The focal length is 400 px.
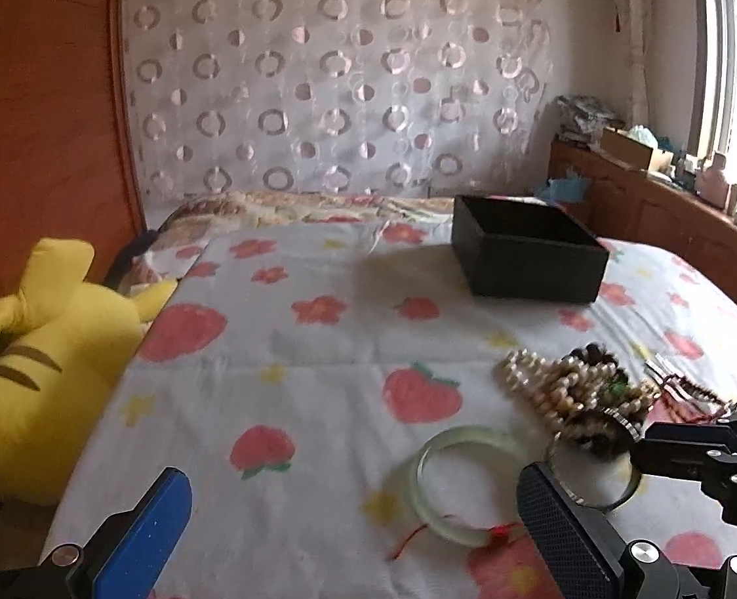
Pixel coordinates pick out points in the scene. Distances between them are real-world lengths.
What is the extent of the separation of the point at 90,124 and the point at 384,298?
100.3 centimetres

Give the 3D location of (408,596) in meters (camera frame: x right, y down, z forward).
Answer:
(0.018, 0.119, 0.130)

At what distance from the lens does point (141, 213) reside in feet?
3.816

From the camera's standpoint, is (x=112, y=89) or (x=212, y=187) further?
(x=212, y=187)

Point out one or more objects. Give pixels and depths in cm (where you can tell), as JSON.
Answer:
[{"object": "jade bangle", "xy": [461, 487]}, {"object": "yellow plush toy", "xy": [41, 369], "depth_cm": 37.5}, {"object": "box", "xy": [526, 257], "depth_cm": 32.1}, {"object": "bed cover", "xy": [290, 408], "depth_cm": 22.4}]

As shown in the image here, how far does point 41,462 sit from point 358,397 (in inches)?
14.88

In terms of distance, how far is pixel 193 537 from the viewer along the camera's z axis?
147 millimetres

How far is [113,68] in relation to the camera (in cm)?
86.9

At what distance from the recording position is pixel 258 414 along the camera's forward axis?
0.717 feet

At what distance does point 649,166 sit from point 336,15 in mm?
1643

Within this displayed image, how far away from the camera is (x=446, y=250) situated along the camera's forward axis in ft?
1.409

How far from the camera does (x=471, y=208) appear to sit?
1.384 feet

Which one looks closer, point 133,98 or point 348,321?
point 348,321

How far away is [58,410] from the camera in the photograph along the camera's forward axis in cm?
35.6

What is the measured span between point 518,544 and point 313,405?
0.449ft

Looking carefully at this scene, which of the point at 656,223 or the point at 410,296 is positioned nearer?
the point at 410,296

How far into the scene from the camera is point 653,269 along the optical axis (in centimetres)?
44.4

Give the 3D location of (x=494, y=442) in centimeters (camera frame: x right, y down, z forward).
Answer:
(7.0, 7.7, 20.4)
